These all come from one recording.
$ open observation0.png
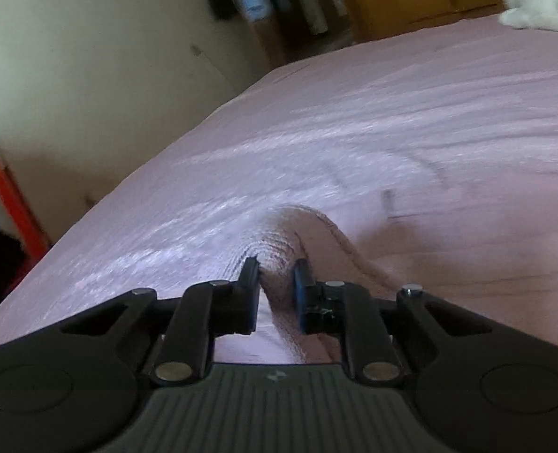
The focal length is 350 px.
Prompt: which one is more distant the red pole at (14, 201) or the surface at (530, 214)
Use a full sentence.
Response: Ranking the red pole at (14, 201) and the surface at (530, 214) by depth, the farther comes out as the red pole at (14, 201).

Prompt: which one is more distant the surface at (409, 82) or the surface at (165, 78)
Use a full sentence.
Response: Looking at the surface at (409, 82) and the surface at (165, 78), the one further back is the surface at (165, 78).

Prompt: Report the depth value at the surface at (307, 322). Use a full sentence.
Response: Measured from the camera, the surface at (307, 322) is 95 mm away.

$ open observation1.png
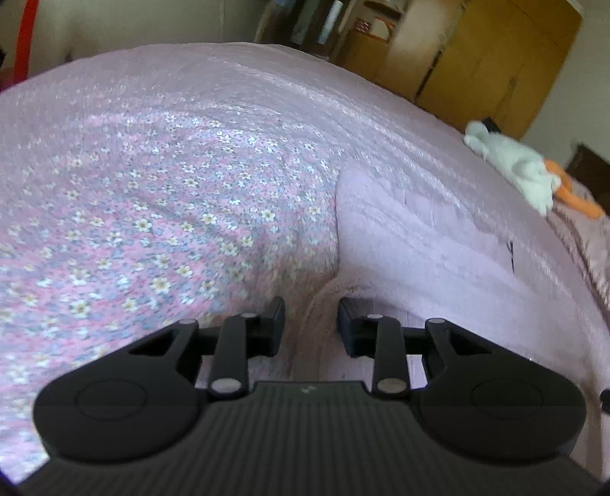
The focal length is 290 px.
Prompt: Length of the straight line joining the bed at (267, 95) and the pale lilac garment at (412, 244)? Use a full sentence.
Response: From the bed at (267, 95) to the pale lilac garment at (412, 244) it is 341 mm.

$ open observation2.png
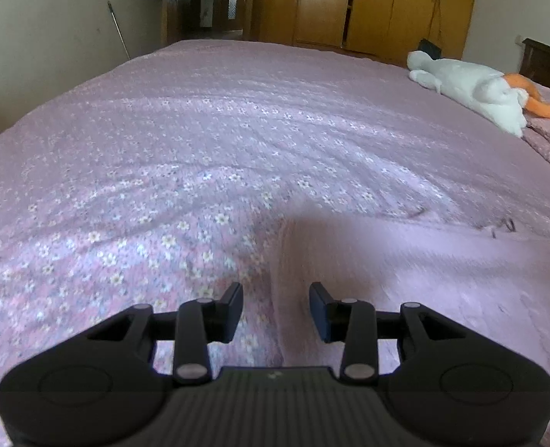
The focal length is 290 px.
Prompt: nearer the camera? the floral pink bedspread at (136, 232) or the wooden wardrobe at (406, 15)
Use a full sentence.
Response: In the depth comparison of the floral pink bedspread at (136, 232) and the wooden wardrobe at (406, 15), the closer one is the floral pink bedspread.

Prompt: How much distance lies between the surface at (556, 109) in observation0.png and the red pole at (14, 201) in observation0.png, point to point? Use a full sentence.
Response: Measured in 3D, the distance from the surface at (556, 109) in observation0.png to the red pole at (14, 201) in observation0.png is 1265 mm.

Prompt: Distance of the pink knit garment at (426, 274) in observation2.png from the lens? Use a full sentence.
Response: The z-distance from the camera to the pink knit garment at (426, 274) in observation2.png is 211 mm.

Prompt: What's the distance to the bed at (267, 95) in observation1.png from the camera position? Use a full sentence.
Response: The photo places the bed at (267, 95) in observation1.png at a depth of 431 mm.

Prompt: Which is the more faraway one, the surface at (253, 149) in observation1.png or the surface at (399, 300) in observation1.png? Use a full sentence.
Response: From the camera's viewpoint, the farther of the surface at (253, 149) in observation1.png and the surface at (399, 300) in observation1.png is the surface at (253, 149) in observation1.png.

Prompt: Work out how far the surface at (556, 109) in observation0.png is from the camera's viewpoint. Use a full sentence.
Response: The surface at (556, 109) in observation0.png sits 351 mm from the camera.

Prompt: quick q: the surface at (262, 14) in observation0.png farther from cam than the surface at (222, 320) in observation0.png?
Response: yes

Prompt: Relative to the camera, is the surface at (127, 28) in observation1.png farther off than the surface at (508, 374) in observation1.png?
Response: yes

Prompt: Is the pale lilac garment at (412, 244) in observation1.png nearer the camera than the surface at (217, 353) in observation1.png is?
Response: no

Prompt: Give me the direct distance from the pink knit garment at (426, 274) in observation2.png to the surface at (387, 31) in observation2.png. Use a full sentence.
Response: The Euclidean distance from the pink knit garment at (426, 274) in observation2.png to the surface at (387, 31) in observation2.png measures 2557 mm.

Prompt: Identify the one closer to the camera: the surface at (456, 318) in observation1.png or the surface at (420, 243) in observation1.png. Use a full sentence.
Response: Between the surface at (456, 318) in observation1.png and the surface at (420, 243) in observation1.png, the one that comes first in depth is the surface at (456, 318) in observation1.png.

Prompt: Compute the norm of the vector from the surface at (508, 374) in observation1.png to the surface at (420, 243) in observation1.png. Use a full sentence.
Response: The surface at (508, 374) in observation1.png and the surface at (420, 243) in observation1.png are 217 mm apart.

